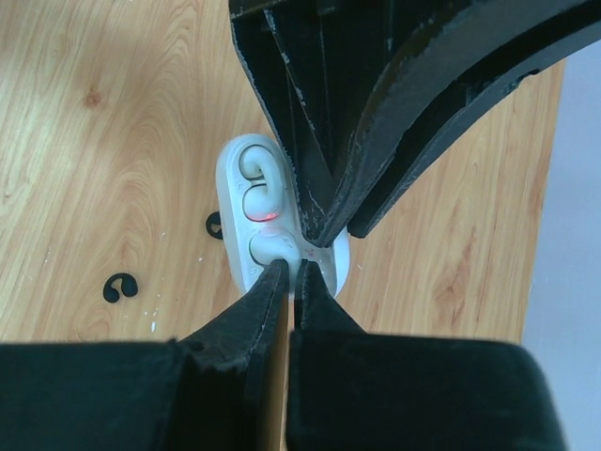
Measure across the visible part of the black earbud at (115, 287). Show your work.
True size ~ 2.6 cm
Endpoints: (103, 292), (135, 281)
Size in pixels = sqrt((135 - 103)**2 + (292 - 281)**2) = 34 px
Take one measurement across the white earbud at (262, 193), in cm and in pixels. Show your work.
True size ~ 2.7 cm
Endpoints: (259, 146), (265, 220)
Size in pixels = sqrt((265 - 259)**2 + (220 - 146)**2) = 74 px
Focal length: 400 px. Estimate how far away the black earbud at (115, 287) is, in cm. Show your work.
Depth = focal length * true size / size in pixels = 400 * 2.6 / 34 = 30.6 cm
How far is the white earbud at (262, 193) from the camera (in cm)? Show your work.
Depth = focal length * true size / size in pixels = 400 * 2.7 / 74 = 14.6 cm
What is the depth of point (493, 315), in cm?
54.0
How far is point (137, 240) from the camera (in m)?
0.347
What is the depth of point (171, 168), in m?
0.360
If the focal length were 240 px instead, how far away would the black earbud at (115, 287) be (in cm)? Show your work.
Depth = focal length * true size / size in pixels = 240 * 2.6 / 34 = 18.4 cm
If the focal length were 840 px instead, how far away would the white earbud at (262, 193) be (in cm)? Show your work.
Depth = focal length * true size / size in pixels = 840 * 2.7 / 74 = 30.6 cm
